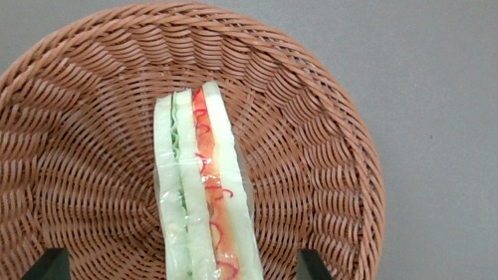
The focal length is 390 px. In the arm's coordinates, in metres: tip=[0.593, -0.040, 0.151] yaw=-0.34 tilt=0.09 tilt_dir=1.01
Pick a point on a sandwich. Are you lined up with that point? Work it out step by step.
Sandwich: pixel (203, 206)
Where the gripper would land: (190, 223)
Gap right in the picture ≈ 0.007 m
Gap up in the picture ≈ 0.007 m
Picture right, in the arm's axes = (cos(yaw), sin(yaw)) = (cos(-0.34), sin(-0.34)) = (0.943, -0.333)
Picture up, in the arm's axes = (-sin(yaw), cos(yaw)) = (0.333, 0.943)
Move = gap right * picture right + gap up * picture up = 0.007 * (0.943, -0.333) + 0.007 * (0.333, 0.943) = (0.009, 0.004) m
New position = tip + move = (0.593, -0.040) + (0.009, 0.004) = (0.602, -0.036) m
Distance to move = sqrt(0.009^2 + 0.004^2) = 0.010 m
Lined up (within 0.02 m)? 0.010 < 0.02, so yes
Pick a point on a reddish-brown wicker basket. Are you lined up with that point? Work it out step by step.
Reddish-brown wicker basket: pixel (44, 147)
Where the gripper would land: (190, 223)
Gap right in the picture ≈ -0.116 m
Gap up in the picture ≈ 0.031 m
Picture right, in the arm's axes = (cos(yaw), sin(yaw)) = (cos(-0.34), sin(-0.34)) = (0.943, -0.333)
Picture up, in the arm's axes = (-sin(yaw), cos(yaw)) = (0.333, 0.943)
Move = gap right * picture right + gap up * picture up = -0.116 * (0.943, -0.333) + 0.031 * (0.333, 0.943) = (-0.099, 0.068) m
New position = tip + move = (0.593, -0.040) + (-0.099, 0.068) = (0.494, 0.028) m
Distance to move = sqrt((-0.099)^2 + 0.068^2) = 0.120 m
Lined up (within 0.02 m)? 0.120 >= 0.02, so no
